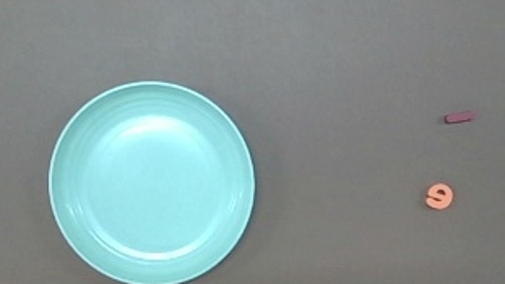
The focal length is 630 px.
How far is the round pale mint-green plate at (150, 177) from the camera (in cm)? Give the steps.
Physical size: about 19.7 cm
Opposite edges: (49, 183), (254, 183)
Size in pixels = 254 - 49 = 205 px
Distance from the camera = focal length * physical size / size in pixels = 630 * 19.7 / 205 = 60.5 cm
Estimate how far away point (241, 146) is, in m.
0.60
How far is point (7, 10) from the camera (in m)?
0.60
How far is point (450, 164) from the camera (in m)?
0.63
